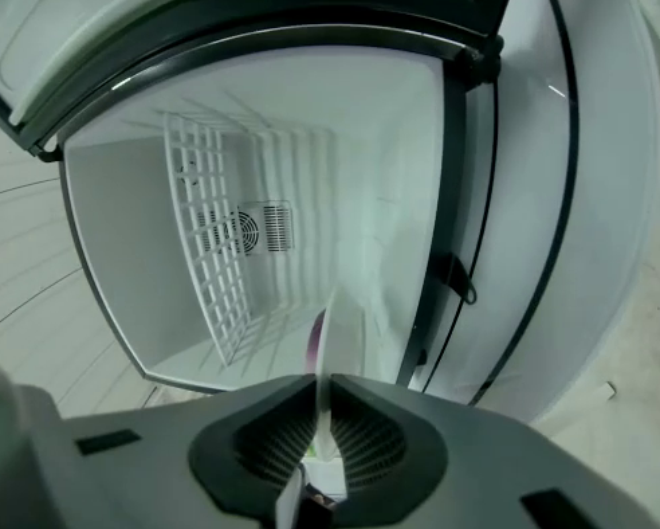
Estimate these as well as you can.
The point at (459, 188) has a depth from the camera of 15.1 cm.
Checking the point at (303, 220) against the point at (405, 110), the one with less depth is the point at (405, 110).
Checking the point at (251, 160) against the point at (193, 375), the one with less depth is the point at (193, 375).
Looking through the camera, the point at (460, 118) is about 13.0 cm away.
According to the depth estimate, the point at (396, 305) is 23.6 cm from the camera.
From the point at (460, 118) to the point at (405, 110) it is 6.5 cm.
